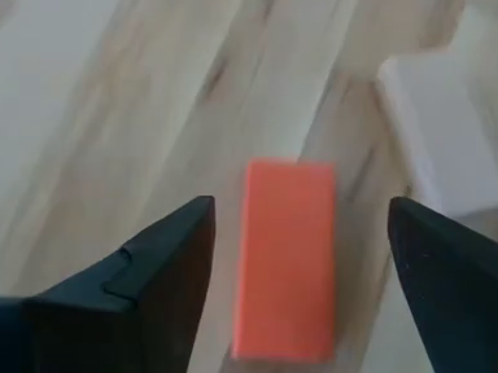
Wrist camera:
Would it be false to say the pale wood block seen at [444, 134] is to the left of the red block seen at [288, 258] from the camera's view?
Yes.

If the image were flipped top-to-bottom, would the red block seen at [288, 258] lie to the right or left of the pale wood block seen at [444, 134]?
Left.

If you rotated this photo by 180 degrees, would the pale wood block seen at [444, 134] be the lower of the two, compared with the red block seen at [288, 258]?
Yes.

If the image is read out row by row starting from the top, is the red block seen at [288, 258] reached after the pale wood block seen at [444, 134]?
Yes.

